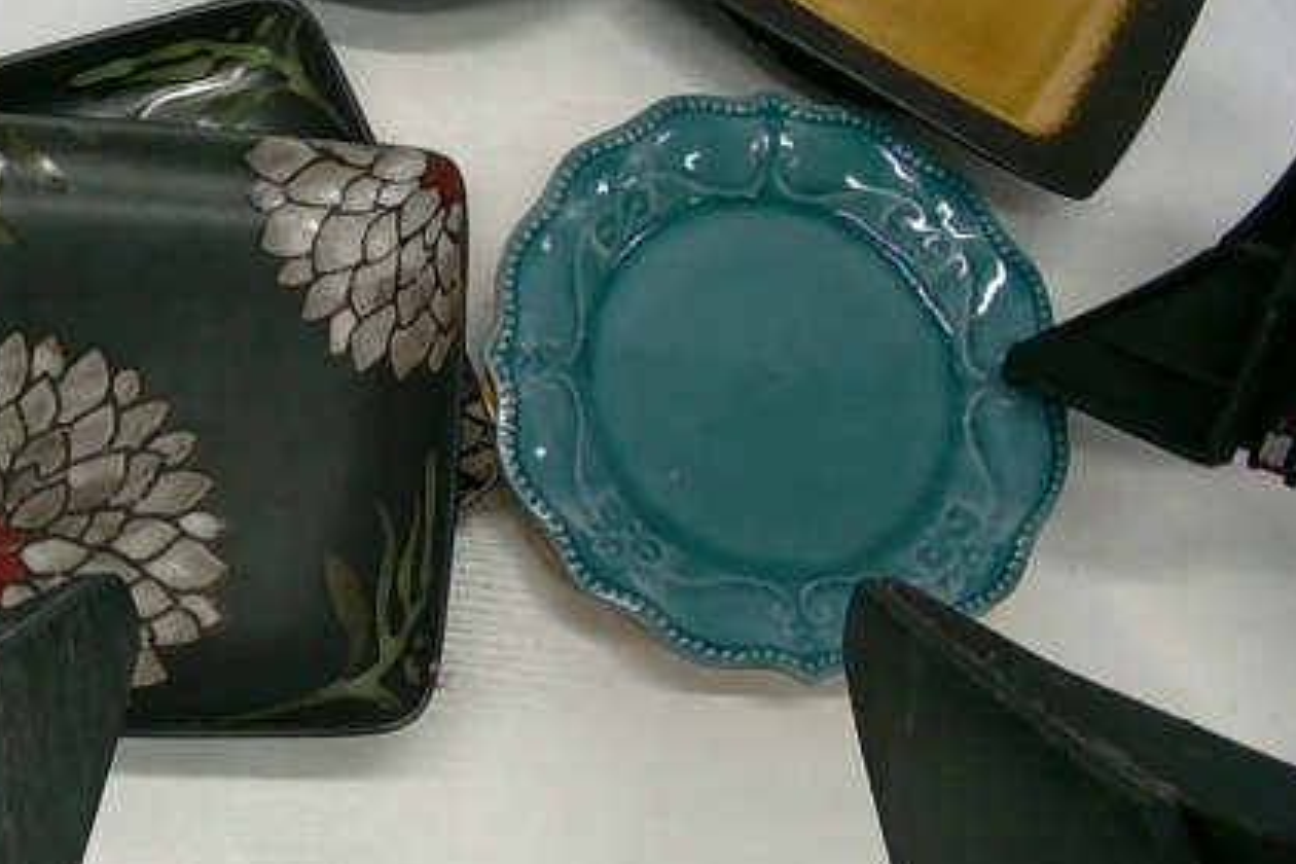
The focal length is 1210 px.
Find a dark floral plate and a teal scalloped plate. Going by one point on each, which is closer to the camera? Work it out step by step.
Dark floral plate: at (152, 356), depth ≈ 37.2 cm
Teal scalloped plate: at (763, 316), depth ≈ 41.6 cm
Comparison: 37.2 < 41.6
Closer: dark floral plate
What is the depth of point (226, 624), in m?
0.34
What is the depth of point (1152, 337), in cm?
36.6
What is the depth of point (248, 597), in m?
0.35
